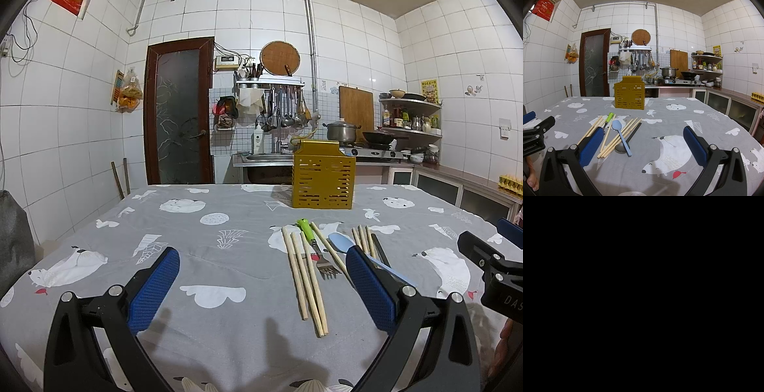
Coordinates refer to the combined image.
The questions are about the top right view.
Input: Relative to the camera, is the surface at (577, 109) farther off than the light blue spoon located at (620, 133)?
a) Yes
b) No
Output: a) Yes
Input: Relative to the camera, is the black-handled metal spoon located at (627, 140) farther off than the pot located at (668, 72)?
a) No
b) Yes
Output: a) No
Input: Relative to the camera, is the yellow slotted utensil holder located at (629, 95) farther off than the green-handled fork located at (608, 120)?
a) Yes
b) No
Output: a) Yes
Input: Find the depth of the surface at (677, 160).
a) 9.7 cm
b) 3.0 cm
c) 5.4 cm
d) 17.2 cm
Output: d) 17.2 cm
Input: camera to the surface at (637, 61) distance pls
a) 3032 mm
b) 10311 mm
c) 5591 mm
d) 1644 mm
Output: d) 1644 mm
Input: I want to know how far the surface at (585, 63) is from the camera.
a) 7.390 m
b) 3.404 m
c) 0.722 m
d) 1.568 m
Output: d) 1.568 m
